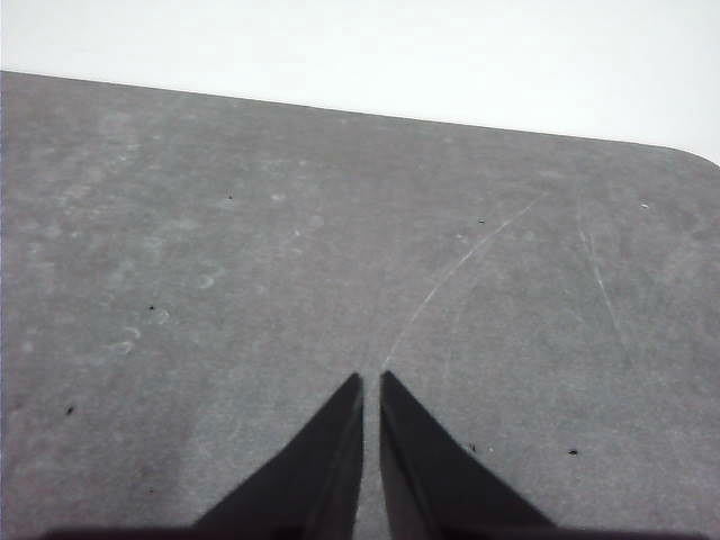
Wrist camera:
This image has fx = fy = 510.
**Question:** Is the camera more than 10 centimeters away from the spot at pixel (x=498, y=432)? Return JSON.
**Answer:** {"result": true}

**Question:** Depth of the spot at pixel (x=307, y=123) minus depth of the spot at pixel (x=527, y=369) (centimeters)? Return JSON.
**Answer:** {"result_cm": 31.9}

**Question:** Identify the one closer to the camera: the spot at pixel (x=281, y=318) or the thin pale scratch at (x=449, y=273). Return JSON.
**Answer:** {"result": "spot at pixel (x=281, y=318)"}

